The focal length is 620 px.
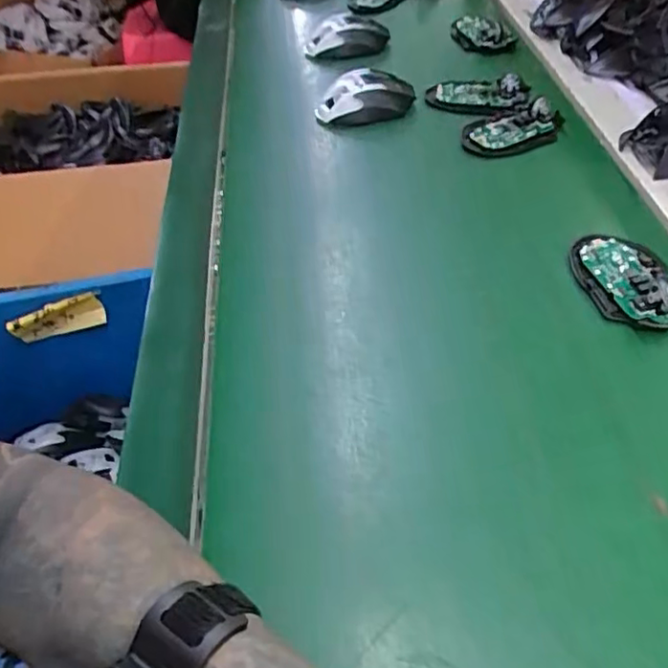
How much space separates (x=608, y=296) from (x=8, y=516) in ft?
1.445

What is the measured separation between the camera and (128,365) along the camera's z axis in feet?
2.942

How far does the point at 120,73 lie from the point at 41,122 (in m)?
0.173

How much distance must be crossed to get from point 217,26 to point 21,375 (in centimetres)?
59.4

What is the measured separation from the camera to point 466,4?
3.518ft

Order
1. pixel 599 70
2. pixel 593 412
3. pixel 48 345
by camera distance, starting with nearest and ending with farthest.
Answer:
pixel 593 412
pixel 599 70
pixel 48 345

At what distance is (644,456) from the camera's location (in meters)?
0.397

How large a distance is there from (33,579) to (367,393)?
0.237 metres

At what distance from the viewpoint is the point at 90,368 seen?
88.8cm

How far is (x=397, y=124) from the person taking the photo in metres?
0.702

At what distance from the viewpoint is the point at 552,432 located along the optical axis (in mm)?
399

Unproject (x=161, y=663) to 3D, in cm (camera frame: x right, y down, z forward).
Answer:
(-7.2, 13.8, 26.1)

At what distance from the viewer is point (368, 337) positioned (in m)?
0.486

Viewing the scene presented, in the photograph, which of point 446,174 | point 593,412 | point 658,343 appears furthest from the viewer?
point 446,174

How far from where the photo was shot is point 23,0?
5.879ft

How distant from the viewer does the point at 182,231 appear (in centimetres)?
59.7

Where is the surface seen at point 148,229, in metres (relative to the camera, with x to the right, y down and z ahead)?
(-0.282, -0.159, 0.947)

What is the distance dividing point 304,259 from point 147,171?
0.443 m

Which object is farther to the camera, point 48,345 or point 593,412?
point 48,345

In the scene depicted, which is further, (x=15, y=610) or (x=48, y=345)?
(x=48, y=345)

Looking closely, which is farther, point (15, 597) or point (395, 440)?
point (395, 440)

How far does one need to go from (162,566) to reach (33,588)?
0.059 m

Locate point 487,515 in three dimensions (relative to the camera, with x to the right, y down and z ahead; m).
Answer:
(0.092, 0.109, 0.374)
